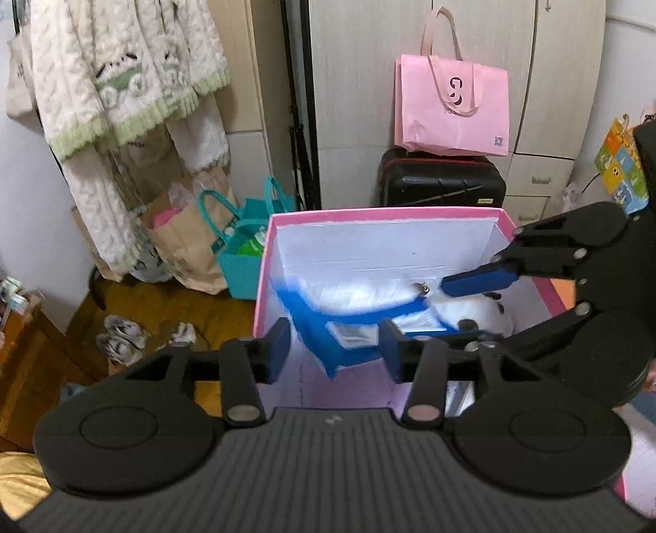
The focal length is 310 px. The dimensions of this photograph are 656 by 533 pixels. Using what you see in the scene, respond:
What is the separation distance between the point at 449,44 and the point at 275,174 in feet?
2.43

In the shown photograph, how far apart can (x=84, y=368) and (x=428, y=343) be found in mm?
1201

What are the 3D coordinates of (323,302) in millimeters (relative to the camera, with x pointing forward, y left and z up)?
(276, 7, -45)

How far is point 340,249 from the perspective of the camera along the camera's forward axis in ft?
0.85

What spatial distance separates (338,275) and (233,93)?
84.4 centimetres

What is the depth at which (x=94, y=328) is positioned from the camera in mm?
981

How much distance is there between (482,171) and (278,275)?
28.23 inches

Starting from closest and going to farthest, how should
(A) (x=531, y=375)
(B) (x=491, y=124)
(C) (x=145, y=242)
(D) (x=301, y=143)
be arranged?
(A) (x=531, y=375) → (B) (x=491, y=124) → (C) (x=145, y=242) → (D) (x=301, y=143)

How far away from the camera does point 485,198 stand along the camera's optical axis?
2.449 ft

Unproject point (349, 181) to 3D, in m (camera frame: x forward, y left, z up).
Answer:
(0.970, -0.058, 0.232)

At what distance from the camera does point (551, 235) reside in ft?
0.50

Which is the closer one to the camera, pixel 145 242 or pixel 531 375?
pixel 531 375

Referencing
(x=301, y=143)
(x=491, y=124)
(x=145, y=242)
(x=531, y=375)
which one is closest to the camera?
(x=531, y=375)

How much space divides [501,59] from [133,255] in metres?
1.15

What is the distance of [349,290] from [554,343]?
0.20 meters

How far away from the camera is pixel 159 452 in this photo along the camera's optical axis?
0.04 meters

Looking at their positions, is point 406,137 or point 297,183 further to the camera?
point 297,183

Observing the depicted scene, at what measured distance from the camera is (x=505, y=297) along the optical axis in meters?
0.23

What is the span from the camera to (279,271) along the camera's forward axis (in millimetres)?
251

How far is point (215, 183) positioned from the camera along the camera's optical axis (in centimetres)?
88.6

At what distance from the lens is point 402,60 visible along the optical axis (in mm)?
655

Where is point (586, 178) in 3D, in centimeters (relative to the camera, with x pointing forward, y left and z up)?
(84.6, -98.8, 28.7)
